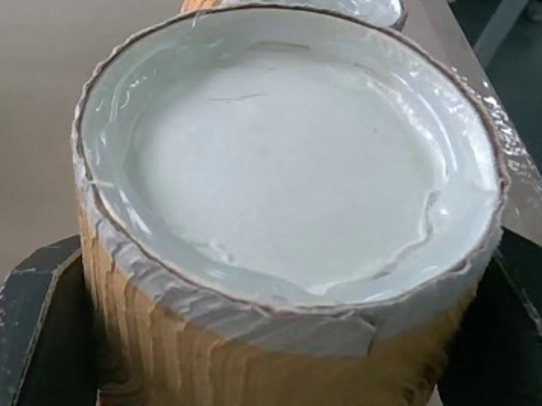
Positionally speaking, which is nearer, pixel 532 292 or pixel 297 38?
pixel 532 292

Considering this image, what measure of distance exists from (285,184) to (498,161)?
0.027 m

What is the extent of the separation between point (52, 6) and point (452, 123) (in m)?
0.225

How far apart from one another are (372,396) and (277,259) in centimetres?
1.9

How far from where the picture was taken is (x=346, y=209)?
0.076 m

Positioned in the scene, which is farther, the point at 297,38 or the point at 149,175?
the point at 297,38

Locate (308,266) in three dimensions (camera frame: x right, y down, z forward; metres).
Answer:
(0.004, 0.007, 0.068)

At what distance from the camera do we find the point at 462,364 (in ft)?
0.281

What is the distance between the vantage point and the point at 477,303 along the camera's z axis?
8.3 cm

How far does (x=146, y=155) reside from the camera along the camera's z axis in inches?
2.97

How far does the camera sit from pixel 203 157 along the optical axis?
0.078 metres

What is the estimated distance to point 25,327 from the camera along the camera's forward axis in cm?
6.7

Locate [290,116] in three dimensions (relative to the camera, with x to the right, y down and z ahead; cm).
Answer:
(0.3, -1.2, 8.5)

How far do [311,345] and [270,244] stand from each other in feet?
0.044

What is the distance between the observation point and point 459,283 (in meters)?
0.069

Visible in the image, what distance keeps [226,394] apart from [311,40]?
0.056m

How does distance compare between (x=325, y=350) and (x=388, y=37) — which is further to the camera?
(x=388, y=37)

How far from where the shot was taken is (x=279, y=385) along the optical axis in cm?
6.4

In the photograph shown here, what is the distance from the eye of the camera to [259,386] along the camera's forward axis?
0.064 meters

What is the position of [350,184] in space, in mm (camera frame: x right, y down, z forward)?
(10, -2, 79)

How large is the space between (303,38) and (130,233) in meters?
0.047
